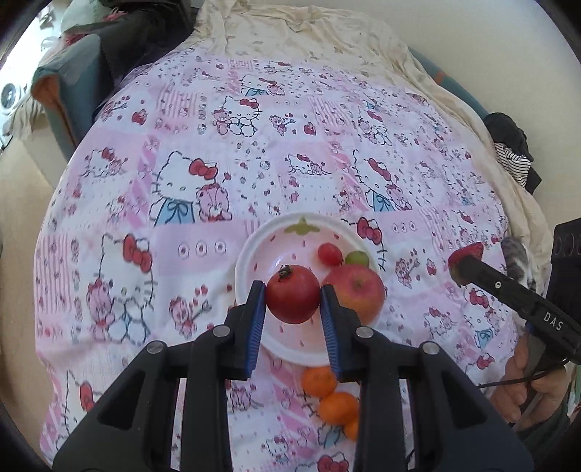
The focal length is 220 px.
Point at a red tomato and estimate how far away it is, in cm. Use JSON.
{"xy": [293, 289], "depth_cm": 11.1}
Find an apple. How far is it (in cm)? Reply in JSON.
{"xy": [360, 289], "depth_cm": 22.8}
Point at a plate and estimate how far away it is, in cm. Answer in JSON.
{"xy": [291, 238], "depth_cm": 30.4}
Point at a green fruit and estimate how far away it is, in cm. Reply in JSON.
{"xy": [358, 257], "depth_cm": 29.1}
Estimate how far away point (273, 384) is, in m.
0.212
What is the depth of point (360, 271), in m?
0.244
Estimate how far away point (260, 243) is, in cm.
27.4
